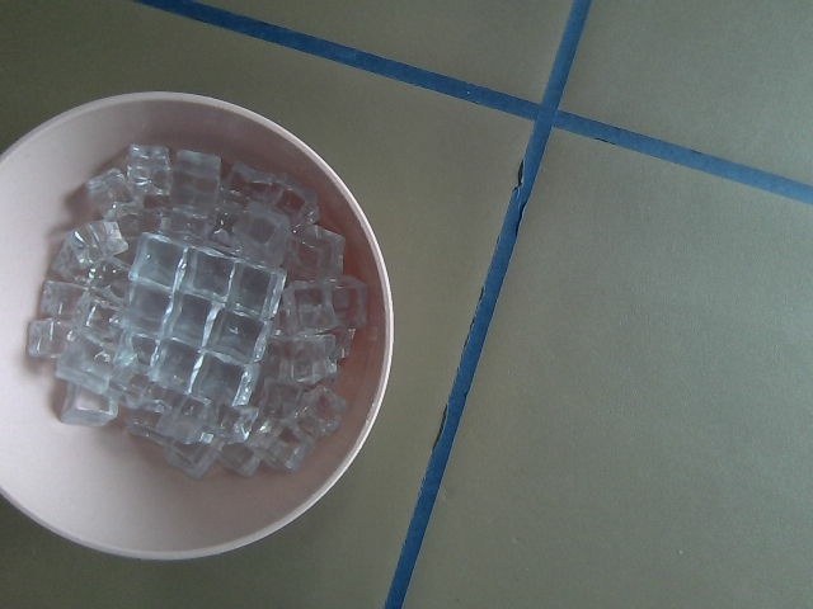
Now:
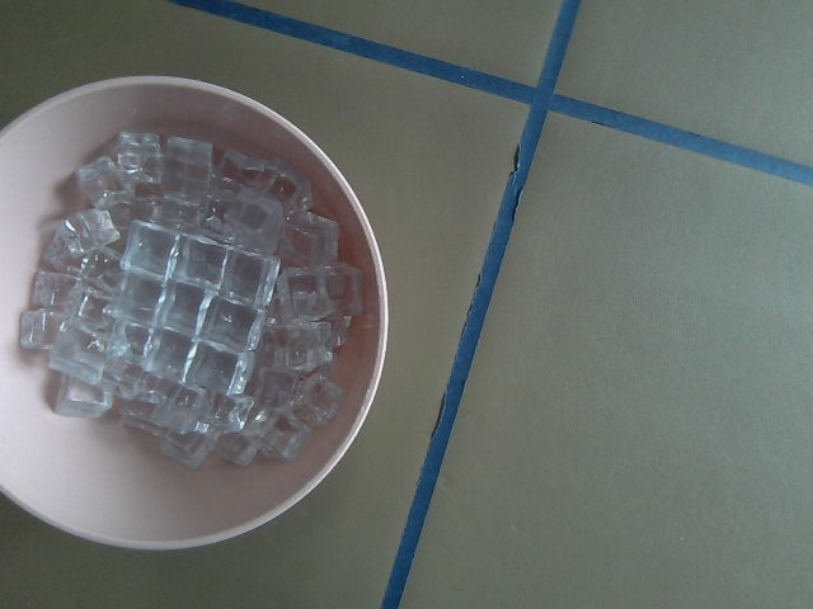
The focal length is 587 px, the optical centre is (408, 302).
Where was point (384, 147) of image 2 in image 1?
[389, 161]
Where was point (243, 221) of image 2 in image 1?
[250, 234]
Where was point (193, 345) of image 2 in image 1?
[200, 356]
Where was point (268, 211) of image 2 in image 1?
[276, 224]
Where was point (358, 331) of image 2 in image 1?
[363, 344]
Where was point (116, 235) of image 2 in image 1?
[124, 246]
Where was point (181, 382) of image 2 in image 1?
[186, 392]
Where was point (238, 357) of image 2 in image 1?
[243, 368]
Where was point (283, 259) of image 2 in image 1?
[290, 272]
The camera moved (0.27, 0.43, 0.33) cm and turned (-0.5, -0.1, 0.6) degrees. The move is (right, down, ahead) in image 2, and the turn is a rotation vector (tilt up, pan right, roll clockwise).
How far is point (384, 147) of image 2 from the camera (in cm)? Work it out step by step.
Same point in image 1: (389, 161)
Lens distortion: small
Without the rotation = (389, 161) rotated by (0.5, 0.1, -0.6) degrees = (388, 156)
Parallax in y = 156 - 147 = 9 px, too small to triangulate
Estimated depth ≈ 33.8 cm
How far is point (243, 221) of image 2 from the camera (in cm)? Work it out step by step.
Same point in image 1: (250, 234)
Lens distortion: small
Without the rotation = (250, 234) rotated by (0.5, 0.1, -0.6) degrees = (250, 230)
Parallax in y = 230 - 221 = 9 px, too small to triangulate
Estimated depth ≈ 29.0 cm
